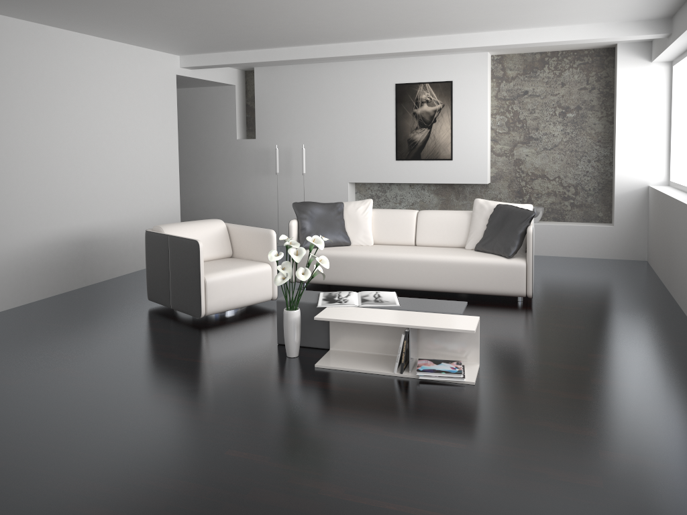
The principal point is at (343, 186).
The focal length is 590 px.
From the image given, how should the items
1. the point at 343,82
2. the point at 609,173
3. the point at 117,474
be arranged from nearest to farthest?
the point at 117,474 < the point at 609,173 < the point at 343,82

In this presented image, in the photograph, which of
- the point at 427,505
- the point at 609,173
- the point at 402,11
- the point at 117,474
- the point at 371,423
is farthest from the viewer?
the point at 609,173

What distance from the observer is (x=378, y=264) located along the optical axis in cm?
538

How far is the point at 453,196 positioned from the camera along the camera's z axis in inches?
308

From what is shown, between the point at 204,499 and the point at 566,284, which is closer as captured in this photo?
the point at 204,499

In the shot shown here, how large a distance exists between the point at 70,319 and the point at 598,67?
630cm

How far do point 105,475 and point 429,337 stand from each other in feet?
6.51

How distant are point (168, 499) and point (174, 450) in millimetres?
383

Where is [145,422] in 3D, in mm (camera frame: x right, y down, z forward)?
(-984, 1174, 2943)

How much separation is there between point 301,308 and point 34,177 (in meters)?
2.95

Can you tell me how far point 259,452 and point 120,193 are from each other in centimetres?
435

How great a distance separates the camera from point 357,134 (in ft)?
26.0

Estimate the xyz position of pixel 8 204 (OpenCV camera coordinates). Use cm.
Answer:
(-287, 15, 505)

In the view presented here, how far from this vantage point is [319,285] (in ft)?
19.0

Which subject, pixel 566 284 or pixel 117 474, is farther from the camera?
pixel 566 284

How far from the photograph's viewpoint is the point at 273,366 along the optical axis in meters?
3.67

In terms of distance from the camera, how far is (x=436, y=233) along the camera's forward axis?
228 inches

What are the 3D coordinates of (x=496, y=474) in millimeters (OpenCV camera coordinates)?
(632, 1187, 2436)

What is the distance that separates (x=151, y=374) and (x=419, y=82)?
518 centimetres

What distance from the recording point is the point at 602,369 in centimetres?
356

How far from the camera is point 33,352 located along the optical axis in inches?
157

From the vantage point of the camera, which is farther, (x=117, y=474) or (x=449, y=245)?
(x=449, y=245)

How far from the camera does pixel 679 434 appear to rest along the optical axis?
2754mm
